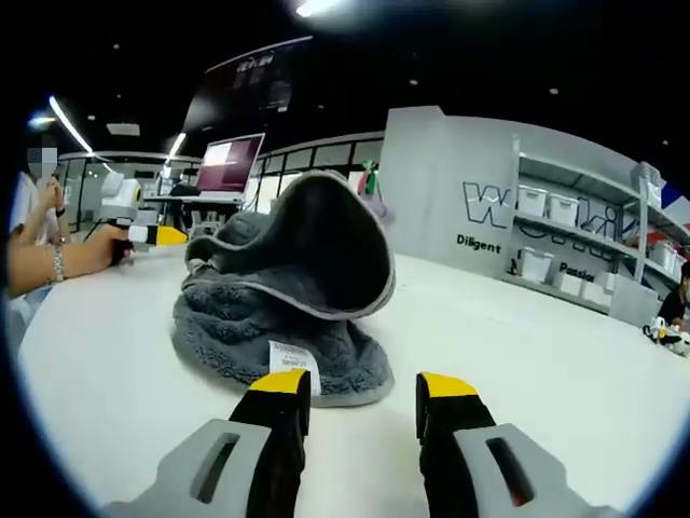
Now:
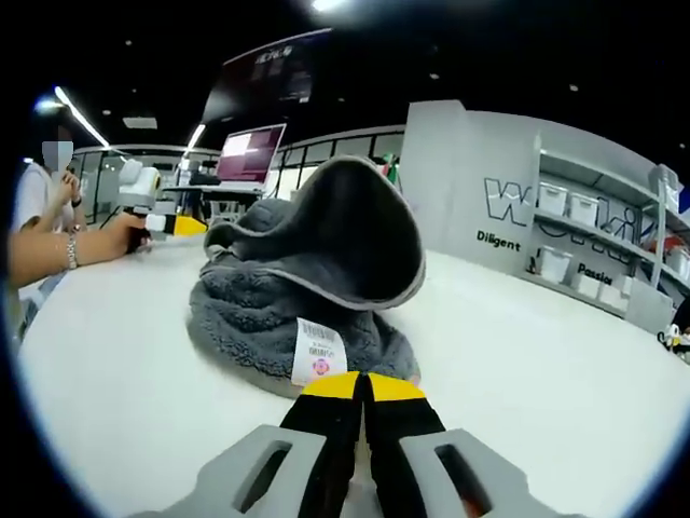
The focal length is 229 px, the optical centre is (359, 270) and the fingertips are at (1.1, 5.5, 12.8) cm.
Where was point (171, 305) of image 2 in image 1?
[155, 317]
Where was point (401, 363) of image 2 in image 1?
[376, 368]
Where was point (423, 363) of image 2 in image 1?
[397, 367]
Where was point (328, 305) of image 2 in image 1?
[302, 316]
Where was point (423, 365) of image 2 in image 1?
[397, 369]
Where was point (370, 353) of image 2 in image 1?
[343, 361]
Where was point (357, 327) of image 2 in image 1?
[330, 336]
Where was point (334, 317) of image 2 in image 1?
[308, 328]
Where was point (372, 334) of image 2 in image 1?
[345, 342]
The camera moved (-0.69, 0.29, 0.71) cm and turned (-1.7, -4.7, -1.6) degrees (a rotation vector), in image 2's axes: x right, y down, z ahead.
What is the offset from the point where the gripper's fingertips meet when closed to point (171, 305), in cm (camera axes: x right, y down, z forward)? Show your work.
In image 1: (155, 317)
Lens distortion: too large to triangulate
Estimated depth ~ 15.0 cm
Right of the camera ~ -16.6 cm
Down from the camera ~ 3.2 cm
From the fingertips = (right, down, depth) - fingertips = (-16.6, 3.2, 15.0) - (1.1, 5.5, 12.8) = (-17.7, -2.3, 2.2) cm
Would closing now pinch that exact spot? no
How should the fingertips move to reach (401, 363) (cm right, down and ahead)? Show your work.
In image 1: (376, 368)
Lens distortion: too large to triangulate
Estimated depth ~ 13.9 cm
Right of the camera ~ 2.7 cm
Down from the camera ~ 6.1 cm
From the fingertips = (right, down, depth) - fingertips = (2.7, 6.1, 13.9) - (1.1, 5.5, 12.8) = (1.6, 0.6, 1.1) cm
Would closing now pinch that exact spot? maybe
